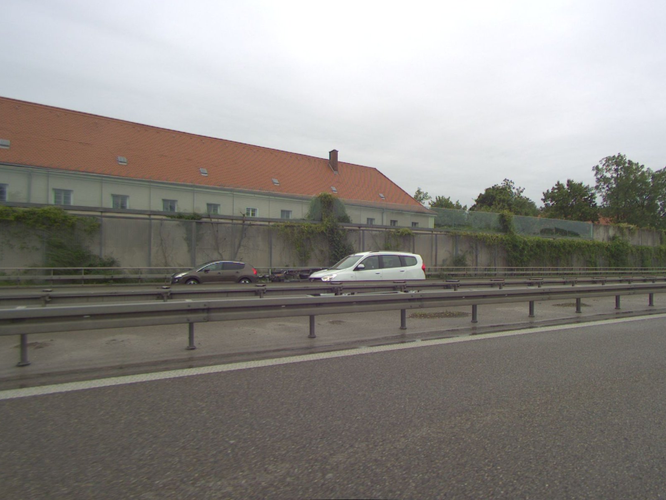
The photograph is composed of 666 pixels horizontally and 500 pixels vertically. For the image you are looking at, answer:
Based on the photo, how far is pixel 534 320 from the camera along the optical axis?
878 centimetres

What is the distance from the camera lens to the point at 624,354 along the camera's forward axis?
583 centimetres

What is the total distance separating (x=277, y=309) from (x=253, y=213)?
29076mm

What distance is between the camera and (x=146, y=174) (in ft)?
98.8

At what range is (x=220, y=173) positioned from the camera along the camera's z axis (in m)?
34.5

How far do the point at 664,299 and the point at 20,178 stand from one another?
32.0 meters

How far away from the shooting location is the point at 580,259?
4592 centimetres

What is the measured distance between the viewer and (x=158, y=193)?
3053cm

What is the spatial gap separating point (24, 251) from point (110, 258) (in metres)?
4.02

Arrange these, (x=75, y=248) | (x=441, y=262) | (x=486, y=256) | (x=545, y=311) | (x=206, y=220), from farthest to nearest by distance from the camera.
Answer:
(x=486, y=256), (x=206, y=220), (x=75, y=248), (x=441, y=262), (x=545, y=311)

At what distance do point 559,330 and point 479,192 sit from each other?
51.1m

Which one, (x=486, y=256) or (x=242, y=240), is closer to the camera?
(x=242, y=240)

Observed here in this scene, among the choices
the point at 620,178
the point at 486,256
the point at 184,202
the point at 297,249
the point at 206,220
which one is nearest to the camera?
the point at 206,220

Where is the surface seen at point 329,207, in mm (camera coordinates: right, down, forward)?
(-259, -3090, 31309)

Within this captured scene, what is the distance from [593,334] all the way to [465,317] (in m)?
2.55

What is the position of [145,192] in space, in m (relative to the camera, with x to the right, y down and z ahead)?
(-13.32, -3.93, 30.04)

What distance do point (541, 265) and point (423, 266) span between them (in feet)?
109

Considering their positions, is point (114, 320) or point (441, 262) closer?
point (114, 320)

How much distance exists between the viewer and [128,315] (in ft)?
18.3

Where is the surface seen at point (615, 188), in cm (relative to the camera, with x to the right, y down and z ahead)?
(4215, -871, 5900)

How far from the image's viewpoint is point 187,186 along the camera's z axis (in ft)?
104

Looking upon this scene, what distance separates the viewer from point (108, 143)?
3099 centimetres

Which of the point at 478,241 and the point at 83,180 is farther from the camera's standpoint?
the point at 478,241
